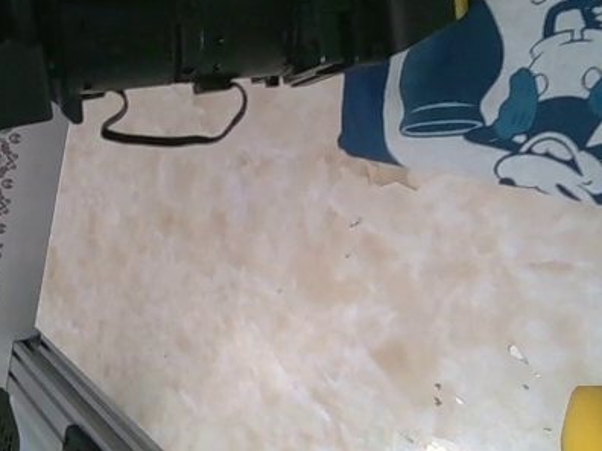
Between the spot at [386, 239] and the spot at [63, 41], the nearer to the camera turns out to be the spot at [63, 41].
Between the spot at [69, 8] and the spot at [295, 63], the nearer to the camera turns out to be the spot at [69, 8].
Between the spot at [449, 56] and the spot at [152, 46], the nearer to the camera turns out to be the spot at [152, 46].
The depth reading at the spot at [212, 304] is 48.9cm.
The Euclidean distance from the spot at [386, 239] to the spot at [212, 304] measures 18.4cm.
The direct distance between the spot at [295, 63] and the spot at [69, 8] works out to 10.0cm.
